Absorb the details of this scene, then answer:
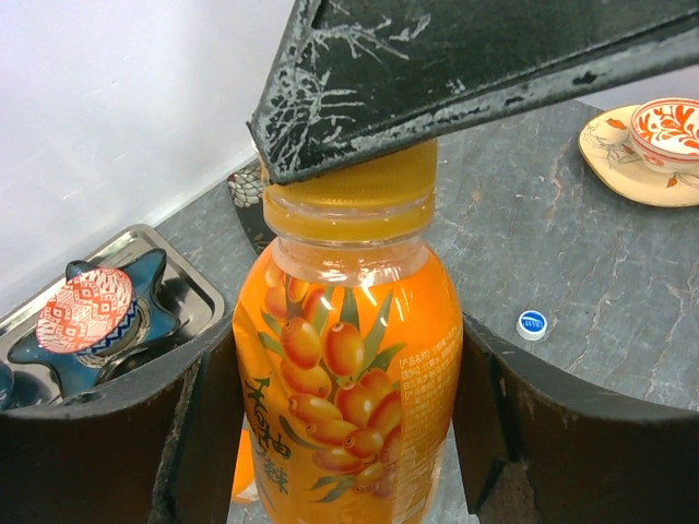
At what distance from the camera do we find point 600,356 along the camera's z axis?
17.72 inches

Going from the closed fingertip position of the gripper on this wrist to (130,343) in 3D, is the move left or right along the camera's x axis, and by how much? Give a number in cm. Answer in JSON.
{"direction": "left", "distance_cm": 27.5}

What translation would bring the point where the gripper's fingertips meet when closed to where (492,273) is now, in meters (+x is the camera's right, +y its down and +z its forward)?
(0.170, -0.006, 0.379)

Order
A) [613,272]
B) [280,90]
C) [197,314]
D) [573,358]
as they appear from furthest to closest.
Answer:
[197,314] > [613,272] > [573,358] > [280,90]

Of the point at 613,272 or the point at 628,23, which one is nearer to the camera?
the point at 628,23

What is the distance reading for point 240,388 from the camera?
0.08 metres

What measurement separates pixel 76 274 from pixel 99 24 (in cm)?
31.6

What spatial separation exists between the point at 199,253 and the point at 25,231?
0.23 m

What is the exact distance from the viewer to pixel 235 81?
2.177 feet

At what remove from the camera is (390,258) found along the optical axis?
9.6 cm

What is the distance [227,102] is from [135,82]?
0.461 ft

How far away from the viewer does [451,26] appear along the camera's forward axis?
0.192 feet

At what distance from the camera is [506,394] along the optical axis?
0.09 meters

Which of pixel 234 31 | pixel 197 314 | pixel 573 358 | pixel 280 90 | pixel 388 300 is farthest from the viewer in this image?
pixel 234 31

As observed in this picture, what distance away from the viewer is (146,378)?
0.08 meters

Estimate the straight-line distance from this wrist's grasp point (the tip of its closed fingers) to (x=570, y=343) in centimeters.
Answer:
39.9

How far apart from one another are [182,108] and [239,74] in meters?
0.10

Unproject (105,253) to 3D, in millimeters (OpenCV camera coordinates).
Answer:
(-379, -15, 642)

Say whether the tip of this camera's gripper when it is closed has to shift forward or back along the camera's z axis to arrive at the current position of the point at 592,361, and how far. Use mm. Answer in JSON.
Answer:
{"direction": "forward", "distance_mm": 299}

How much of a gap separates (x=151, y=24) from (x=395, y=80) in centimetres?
61.9

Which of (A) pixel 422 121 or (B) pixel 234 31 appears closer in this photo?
(A) pixel 422 121

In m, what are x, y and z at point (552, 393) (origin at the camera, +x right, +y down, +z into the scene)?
(0.035, 0.023, 0.075)

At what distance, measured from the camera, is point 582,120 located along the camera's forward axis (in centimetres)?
66.1

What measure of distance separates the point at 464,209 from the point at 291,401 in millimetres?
548

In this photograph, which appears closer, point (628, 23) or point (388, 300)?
point (628, 23)

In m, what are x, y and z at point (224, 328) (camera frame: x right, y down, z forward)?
(-0.034, 0.017, 0.112)

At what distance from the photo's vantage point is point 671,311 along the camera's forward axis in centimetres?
46.6
